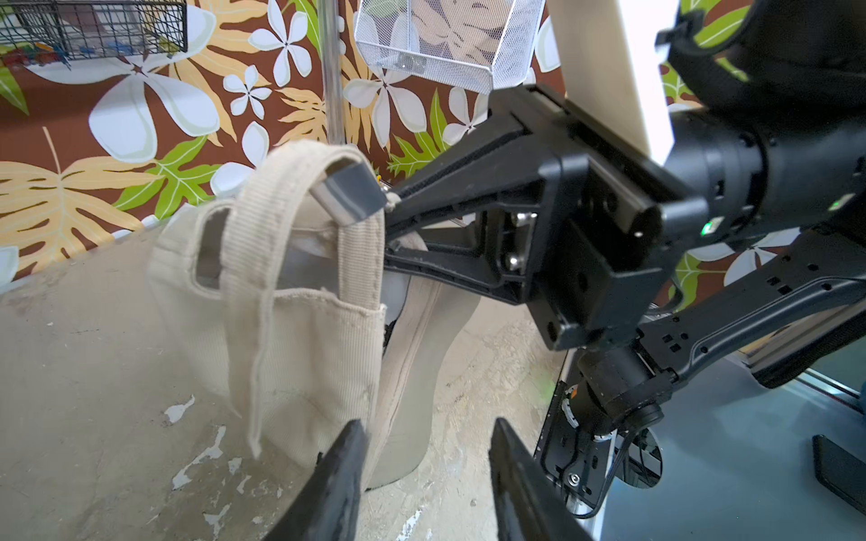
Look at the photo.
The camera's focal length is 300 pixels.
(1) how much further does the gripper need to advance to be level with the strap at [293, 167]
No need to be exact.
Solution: 1 inch
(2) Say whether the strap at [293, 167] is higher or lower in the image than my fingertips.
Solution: higher
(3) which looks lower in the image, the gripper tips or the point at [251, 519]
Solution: the point at [251, 519]
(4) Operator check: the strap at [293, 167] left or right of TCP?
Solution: left
